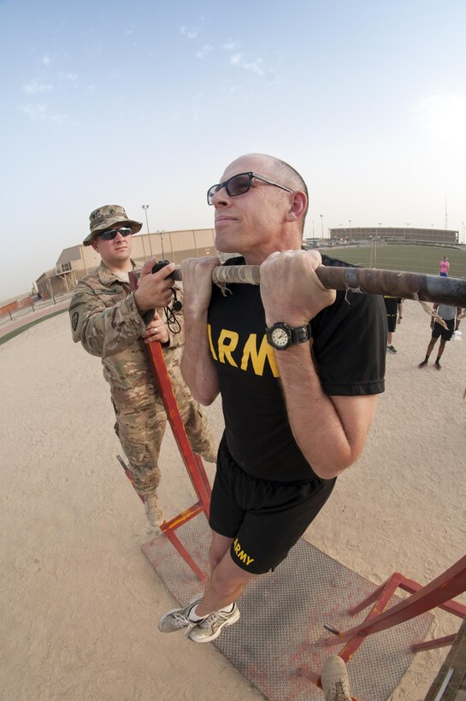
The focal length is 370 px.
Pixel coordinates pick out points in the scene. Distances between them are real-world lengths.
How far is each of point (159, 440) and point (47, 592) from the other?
163 cm

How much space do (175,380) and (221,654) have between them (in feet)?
6.67

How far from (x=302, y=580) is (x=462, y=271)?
635 inches

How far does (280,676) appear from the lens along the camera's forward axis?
7.97ft

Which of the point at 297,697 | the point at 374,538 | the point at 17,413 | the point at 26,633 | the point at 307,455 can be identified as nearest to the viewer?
the point at 307,455

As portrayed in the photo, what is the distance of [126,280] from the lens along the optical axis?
319 cm

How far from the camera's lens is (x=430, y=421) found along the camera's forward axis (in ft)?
17.3

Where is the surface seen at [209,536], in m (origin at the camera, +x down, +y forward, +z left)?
(1.80, 3.61, 0.22)

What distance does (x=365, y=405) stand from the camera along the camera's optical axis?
1.30 metres

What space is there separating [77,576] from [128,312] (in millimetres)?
2736

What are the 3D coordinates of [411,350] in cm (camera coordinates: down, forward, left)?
(1, 788, -377)

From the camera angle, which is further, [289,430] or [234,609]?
[234,609]

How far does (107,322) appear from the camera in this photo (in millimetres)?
2242

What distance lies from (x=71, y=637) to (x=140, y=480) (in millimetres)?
1215

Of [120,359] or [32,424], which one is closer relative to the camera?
[120,359]

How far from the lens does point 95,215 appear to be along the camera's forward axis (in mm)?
3248

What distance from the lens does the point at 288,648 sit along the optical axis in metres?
2.58

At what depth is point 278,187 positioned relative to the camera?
1.56 m

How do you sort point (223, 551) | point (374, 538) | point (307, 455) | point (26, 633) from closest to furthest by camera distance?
point (307, 455) < point (223, 551) < point (26, 633) < point (374, 538)

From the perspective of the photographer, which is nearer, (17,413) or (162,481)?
(162,481)

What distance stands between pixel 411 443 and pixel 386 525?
156cm

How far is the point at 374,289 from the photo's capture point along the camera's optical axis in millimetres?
944

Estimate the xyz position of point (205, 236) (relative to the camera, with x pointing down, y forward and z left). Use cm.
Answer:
(-1080, 3531, 259)
